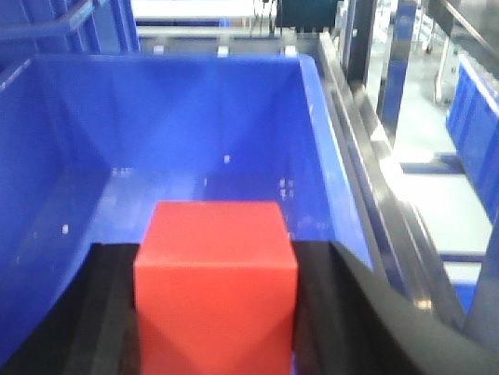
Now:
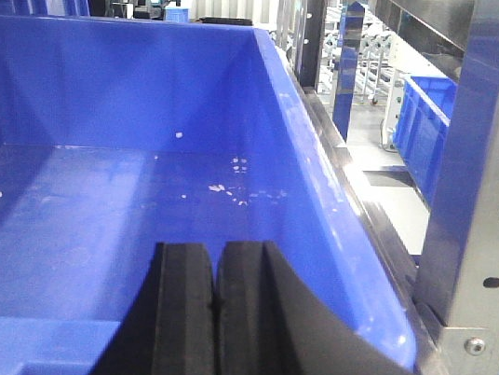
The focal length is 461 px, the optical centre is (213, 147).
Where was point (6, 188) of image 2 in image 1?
[72, 222]
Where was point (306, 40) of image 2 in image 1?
[355, 30]
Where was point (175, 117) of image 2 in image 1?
[223, 142]
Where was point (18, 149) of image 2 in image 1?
[78, 175]
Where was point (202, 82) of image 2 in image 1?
[248, 111]
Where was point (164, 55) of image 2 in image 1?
[211, 88]
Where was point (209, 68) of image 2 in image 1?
[256, 98]
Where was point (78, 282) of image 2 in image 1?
hidden
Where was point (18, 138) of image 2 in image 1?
[78, 164]
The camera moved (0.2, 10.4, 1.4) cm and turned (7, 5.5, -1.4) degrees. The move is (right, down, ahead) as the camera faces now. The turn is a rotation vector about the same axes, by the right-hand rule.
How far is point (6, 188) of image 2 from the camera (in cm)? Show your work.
In image 1: (72, 222)
Lens distortion: small
Corrected for the turn = (72, 222) rotated by (-7, -5.5, 1.4) degrees = (14, 281)
Disparity in y = 281 − 188 = 93 px
Pixels from centre = 281 − 147 = 134 px
Depth = (focal length × move down − pixels from centre × move ahead) / disparity = (461 × 10.4 − 134 × 1.4) / 93 = (4794.4 − 187.6) / 93 = 4606.8 / 93 = 49.5 cm
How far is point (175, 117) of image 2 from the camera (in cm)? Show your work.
In image 1: (223, 142)
Lens distortion: small
Corrected for the turn = (223, 142) rotated by (-7, -5.5, 1.4) degrees = (178, 198)
Disparity in y = 198 − 117 = 81 px
Pixels from centre = 198 − 147 = 51 px
Depth = (focal length × move down − pixels from centre × move ahead) / disparity = (461 × 10.4 − 51 × 1.4) / 81 = (4794.4 − 71.4) / 81 = 4723 / 81 = 58.3 cm
